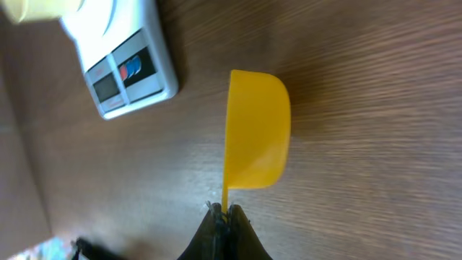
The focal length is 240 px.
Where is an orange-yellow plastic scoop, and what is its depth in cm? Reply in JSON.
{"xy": [258, 103], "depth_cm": 10.5}
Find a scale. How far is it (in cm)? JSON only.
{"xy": [112, 28], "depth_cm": 22.7}
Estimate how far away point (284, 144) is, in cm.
10.5
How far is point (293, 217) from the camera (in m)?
0.169
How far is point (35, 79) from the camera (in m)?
0.536
